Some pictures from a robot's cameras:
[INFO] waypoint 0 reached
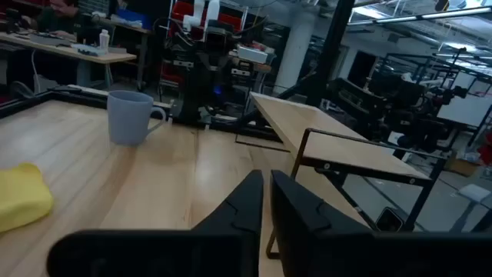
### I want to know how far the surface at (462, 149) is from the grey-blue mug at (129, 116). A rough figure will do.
~457 cm

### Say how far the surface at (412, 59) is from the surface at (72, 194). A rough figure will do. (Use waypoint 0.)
~500 cm

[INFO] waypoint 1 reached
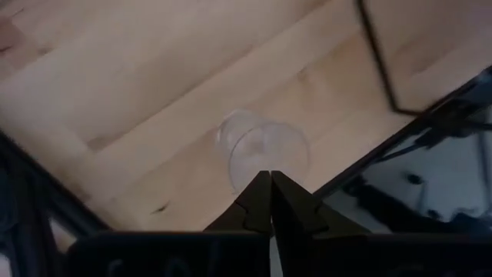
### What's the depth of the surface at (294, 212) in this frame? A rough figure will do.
~7 cm

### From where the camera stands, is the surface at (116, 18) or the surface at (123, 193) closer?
The surface at (116, 18)

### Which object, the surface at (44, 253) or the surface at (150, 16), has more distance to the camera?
The surface at (150, 16)

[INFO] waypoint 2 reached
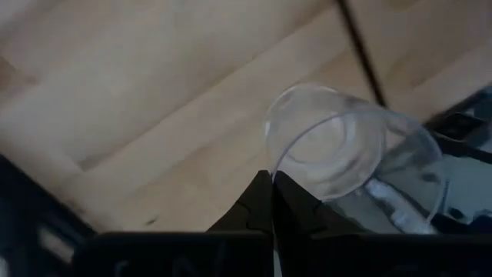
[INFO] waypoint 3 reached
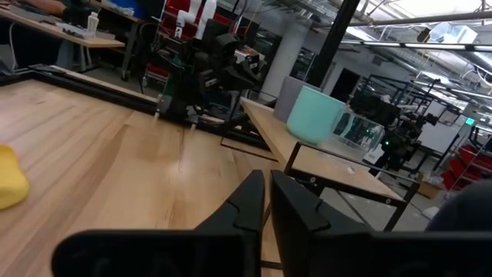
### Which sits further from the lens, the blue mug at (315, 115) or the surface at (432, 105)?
The surface at (432, 105)

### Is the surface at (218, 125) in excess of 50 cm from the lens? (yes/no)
Yes

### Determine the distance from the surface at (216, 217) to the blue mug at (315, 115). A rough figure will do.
~42 cm

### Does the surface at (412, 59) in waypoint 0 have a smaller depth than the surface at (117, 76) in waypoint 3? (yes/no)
No

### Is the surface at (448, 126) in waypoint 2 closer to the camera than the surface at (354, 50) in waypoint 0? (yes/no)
Yes

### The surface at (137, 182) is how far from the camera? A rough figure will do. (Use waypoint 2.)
~29 cm

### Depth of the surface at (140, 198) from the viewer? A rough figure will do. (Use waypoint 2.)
~30 cm

